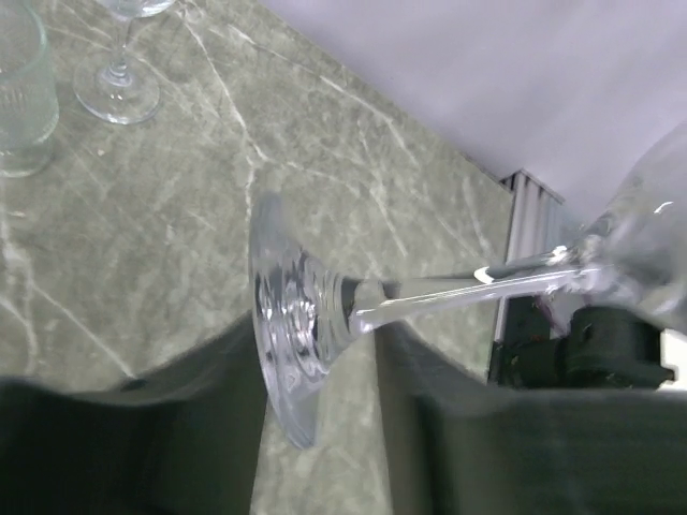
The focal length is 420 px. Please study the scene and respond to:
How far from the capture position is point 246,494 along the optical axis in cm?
10.0

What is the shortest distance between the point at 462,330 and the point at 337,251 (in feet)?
0.555

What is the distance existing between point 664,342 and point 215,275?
390 millimetres

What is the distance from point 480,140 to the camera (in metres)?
0.588

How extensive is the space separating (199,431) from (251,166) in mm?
361

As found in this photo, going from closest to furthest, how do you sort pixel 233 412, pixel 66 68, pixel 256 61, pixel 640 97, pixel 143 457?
1. pixel 143 457
2. pixel 233 412
3. pixel 66 68
4. pixel 256 61
5. pixel 640 97

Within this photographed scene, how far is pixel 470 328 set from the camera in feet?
1.549

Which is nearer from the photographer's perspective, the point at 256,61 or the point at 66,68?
the point at 66,68

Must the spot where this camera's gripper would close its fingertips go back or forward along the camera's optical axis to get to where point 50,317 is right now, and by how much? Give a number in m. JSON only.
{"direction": "forward", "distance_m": 0.138}

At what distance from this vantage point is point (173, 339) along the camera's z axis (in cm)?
32.0

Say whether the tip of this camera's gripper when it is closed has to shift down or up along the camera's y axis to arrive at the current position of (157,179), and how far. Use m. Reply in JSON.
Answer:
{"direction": "up", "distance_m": 0.086}

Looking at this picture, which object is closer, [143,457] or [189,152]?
[143,457]

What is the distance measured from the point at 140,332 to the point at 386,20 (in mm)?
423

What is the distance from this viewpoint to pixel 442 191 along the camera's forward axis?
1.711 feet

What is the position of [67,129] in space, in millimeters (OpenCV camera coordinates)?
(-219, -104, 330)

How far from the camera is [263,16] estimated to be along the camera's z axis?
470 mm

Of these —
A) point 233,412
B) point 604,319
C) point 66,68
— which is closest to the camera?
point 233,412

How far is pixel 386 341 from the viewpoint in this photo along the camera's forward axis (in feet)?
0.352

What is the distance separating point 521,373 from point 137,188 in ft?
1.387

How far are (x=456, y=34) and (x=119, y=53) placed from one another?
0.351 m

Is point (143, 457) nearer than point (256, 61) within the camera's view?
Yes

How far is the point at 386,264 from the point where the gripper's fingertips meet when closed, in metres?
0.298

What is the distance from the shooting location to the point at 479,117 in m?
0.556

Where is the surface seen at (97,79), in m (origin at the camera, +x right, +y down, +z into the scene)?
(-0.209, -0.154, 0.354)

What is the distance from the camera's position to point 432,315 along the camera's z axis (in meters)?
0.451

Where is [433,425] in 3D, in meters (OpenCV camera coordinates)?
(0.011, 0.020, 0.052)

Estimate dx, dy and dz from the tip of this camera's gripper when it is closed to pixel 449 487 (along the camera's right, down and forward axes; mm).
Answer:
(20, 13, -93)
